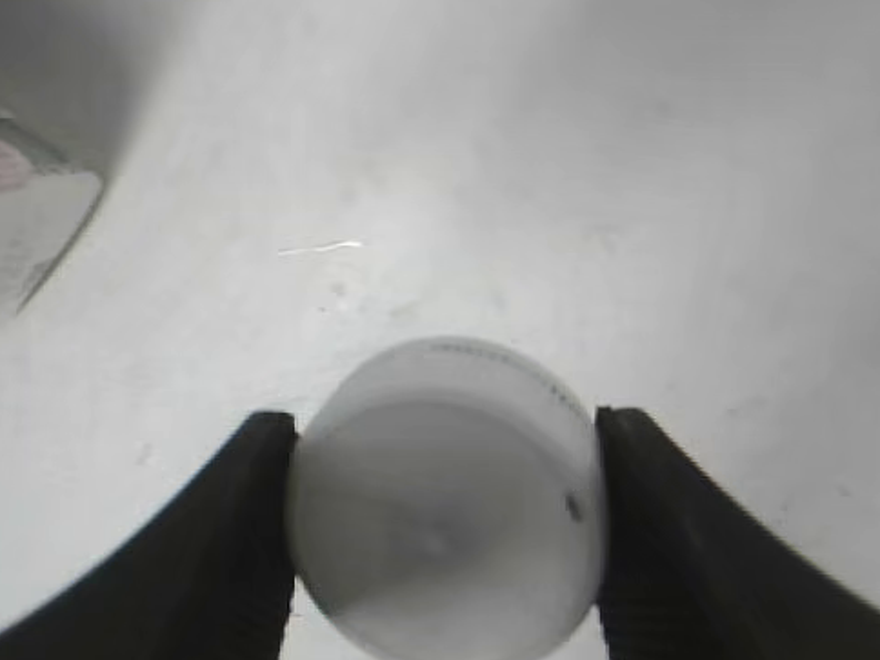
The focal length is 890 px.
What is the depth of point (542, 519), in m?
0.094
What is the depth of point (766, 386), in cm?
22.3
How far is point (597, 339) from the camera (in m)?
0.224
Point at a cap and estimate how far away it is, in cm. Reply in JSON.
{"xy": [446, 506], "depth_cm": 9.6}
